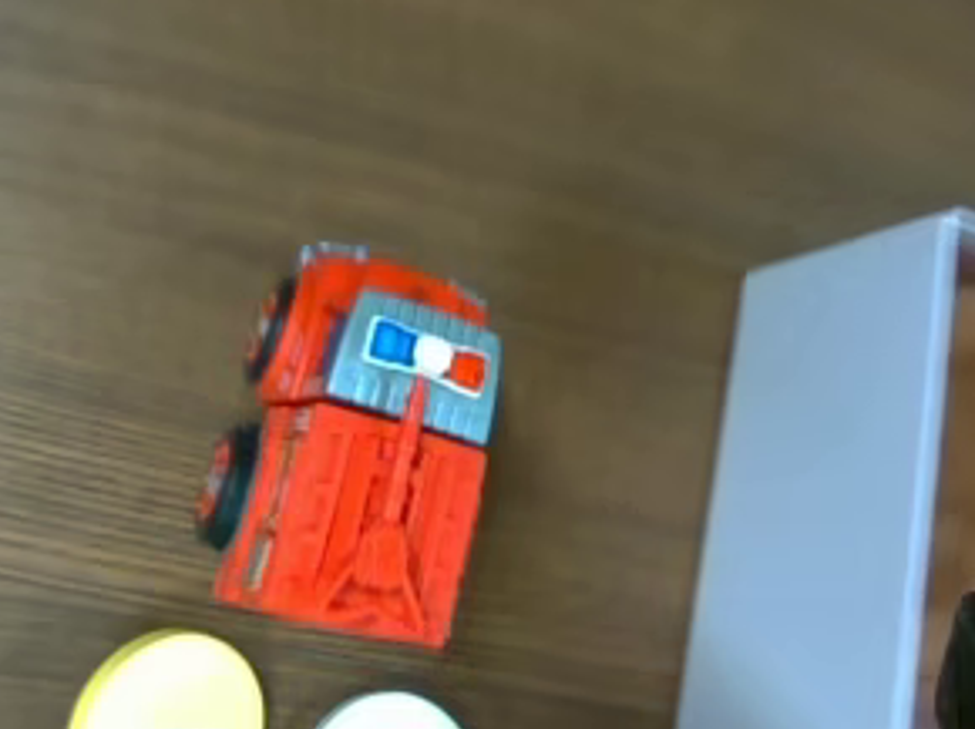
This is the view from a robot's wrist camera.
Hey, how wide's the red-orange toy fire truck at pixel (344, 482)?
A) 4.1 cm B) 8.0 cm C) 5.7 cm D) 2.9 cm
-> C
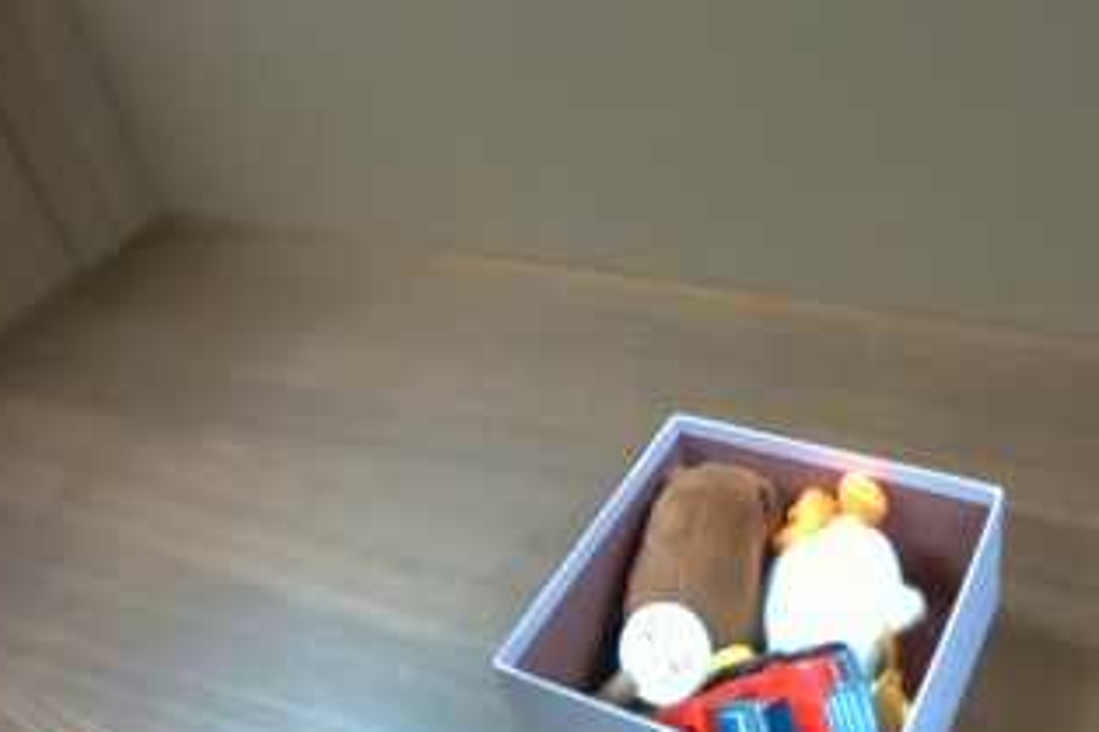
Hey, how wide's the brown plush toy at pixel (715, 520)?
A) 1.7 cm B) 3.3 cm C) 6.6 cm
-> C
